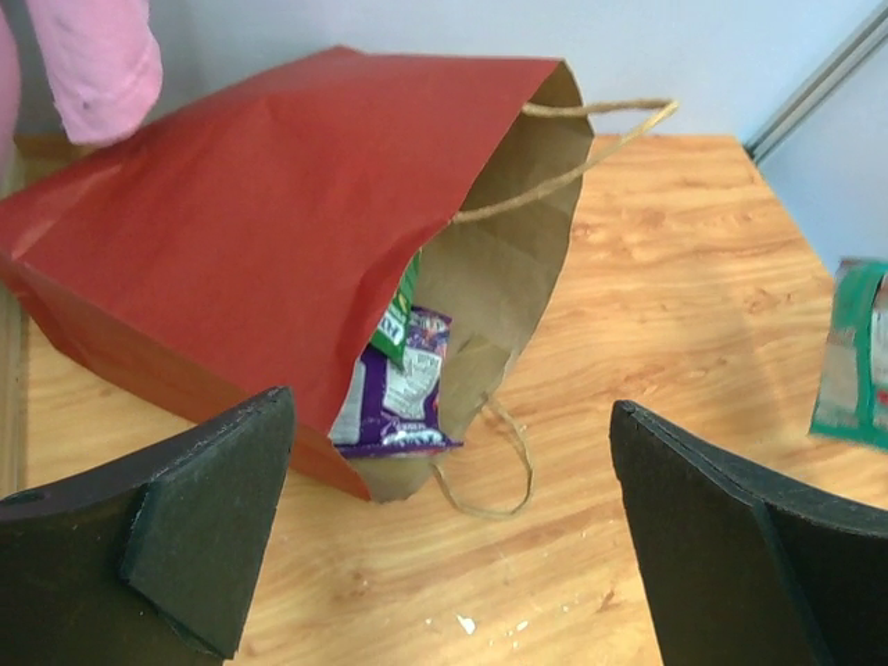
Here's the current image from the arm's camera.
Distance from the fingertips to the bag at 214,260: 0.180 m.
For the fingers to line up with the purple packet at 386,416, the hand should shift 0.050 m to the left.
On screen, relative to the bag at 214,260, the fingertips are lower.
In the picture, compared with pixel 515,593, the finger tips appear higher.
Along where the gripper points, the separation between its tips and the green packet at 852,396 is 0.169 m.
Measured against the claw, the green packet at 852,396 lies right.
